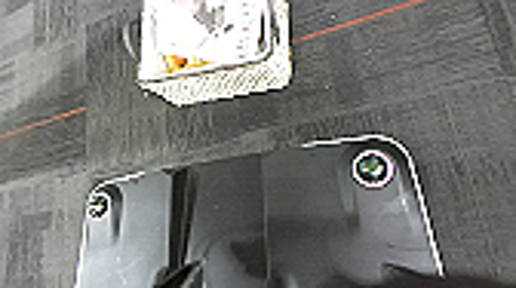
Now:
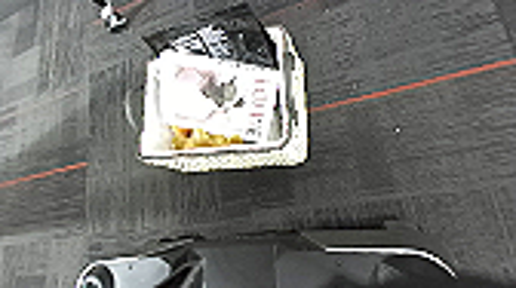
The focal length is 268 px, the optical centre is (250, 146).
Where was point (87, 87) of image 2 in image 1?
[84, 37]
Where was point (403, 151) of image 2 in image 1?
[373, 69]
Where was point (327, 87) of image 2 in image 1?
[308, 19]
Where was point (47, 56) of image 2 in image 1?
[42, 12]
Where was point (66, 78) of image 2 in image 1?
[62, 30]
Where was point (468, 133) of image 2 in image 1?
[427, 49]
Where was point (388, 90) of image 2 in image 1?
[361, 18]
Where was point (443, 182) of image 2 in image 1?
[406, 91]
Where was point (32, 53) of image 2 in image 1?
[26, 10]
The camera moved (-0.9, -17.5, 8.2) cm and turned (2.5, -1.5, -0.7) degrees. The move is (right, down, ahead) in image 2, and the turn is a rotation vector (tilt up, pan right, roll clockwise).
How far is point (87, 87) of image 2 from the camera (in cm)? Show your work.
Match in image 1: (84, 37)
Lens distortion: small
Without the rotation = (84, 37) rotated by (-2.5, 1.5, 0.7) degrees = (97, 50)
Disparity in y = 50 - 87 = -37 px
Pixels from centre = 50 - 146 = -96 px
Depth = (focal length * move down - pixels from centre * move ahead) / disparity = (268 * (-17.5) - (-96) * 8.2) / (-37) = (-4690 - (-787.2)) / (-37) = -3902.8 / (-37) = 105.5 cm
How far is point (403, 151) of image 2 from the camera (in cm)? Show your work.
Match in image 1: (373, 69)
Lens distortion: small
Without the rotation = (373, 69) rotated by (-2.5, 1.5, 0.7) degrees = (381, 82)
Disparity in y = 82 - 151 = -69 px
Pixels from centre = 82 - 146 = -64 px
Depth = (focal length * move down - pixels from centre * move ahead) / disparity = (268 * (-17.5) - (-64) * 8.2) / (-69) = (-4690 - (-524.8)) / (-69) = -4165.2 / (-69) = 60.4 cm
